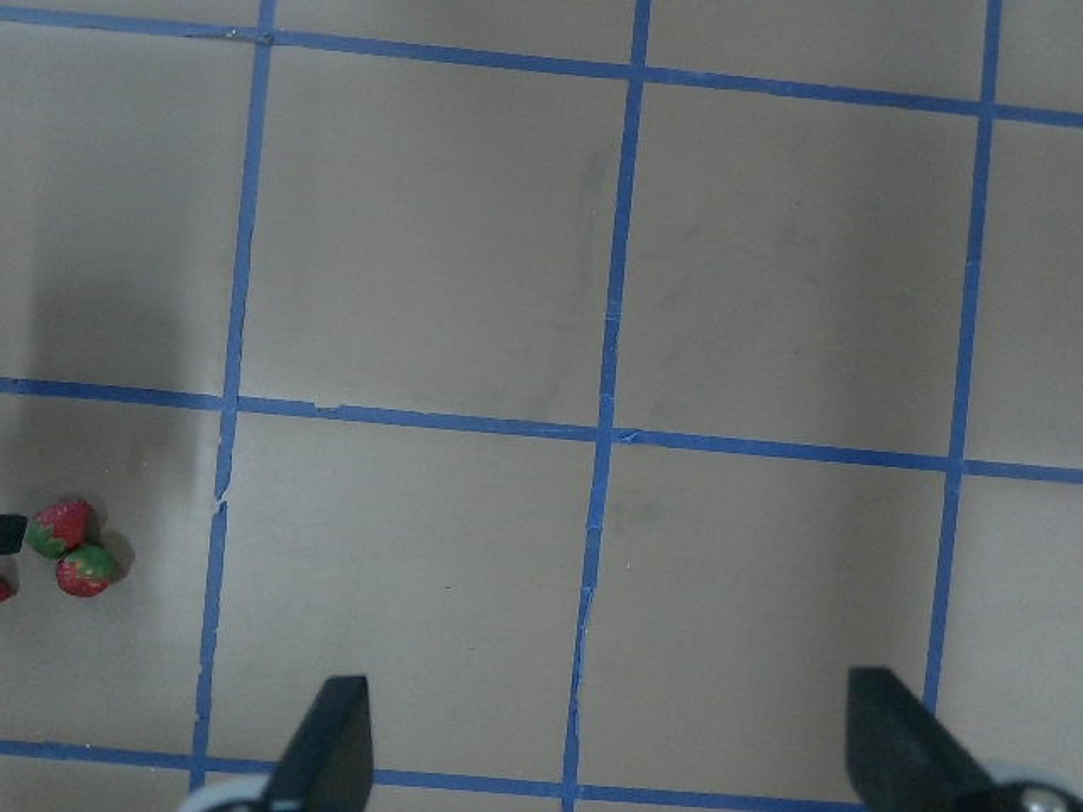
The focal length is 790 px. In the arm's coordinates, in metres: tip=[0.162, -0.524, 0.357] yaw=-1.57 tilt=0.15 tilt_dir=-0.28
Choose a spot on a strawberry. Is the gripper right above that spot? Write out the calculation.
Strawberry: at (58, 528)
Going straight down, the gripper lands at: (546, 520)
Offset right in the picture ≈ -0.300 m
Offset up in the picture ≈ 0.004 m
Picture right, in the arm's axes = (cos(yaw), sin(yaw)) = (cos(-1.57), sin(-1.57)) = (0.001, -1.000)
Picture up, in the arm's axes = (-sin(yaw), cos(yaw)) = (1.000, 0.001)
Move = offset right * picture right + offset up * picture up = -0.300 * (0.001, -1.000) + 0.004 * (1.000, 0.001) = (0.004, 0.300) m
New position = tip + move = (0.162, -0.524) + (0.004, 0.300) = (0.166, -0.224) m
Distance to move = sqrt(0.004^2 + 0.300^2) = 0.300 m
Lined up (within 0.02 m)? 0.300 >= 0.02, so no
